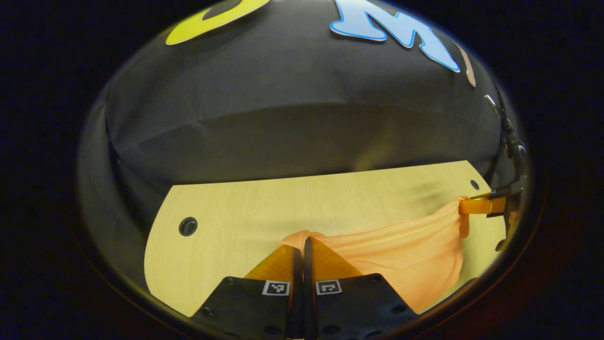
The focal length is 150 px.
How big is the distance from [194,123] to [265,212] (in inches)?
11.18

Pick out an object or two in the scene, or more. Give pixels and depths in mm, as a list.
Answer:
- shirt (406, 250): 186 mm

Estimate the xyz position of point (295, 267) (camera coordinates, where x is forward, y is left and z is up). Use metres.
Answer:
(0.087, 0.004, -0.076)

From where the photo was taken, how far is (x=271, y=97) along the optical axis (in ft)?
0.838

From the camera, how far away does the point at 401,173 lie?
37.1 centimetres

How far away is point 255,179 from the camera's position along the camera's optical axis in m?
0.383

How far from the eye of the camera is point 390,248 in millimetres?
197

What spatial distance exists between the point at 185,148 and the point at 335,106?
0.382 metres

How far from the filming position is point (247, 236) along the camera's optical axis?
9.89 inches

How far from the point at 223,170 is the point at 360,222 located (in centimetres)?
35.1

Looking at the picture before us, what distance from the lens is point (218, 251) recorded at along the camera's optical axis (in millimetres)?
218

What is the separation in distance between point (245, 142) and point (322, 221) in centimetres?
24.8

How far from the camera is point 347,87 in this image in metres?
0.247

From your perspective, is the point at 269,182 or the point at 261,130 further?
the point at 269,182

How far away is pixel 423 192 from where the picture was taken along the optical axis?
0.304 m

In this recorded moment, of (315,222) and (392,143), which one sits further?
(392,143)

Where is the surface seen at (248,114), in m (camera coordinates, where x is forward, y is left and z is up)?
(0.272, 0.108, 0.133)
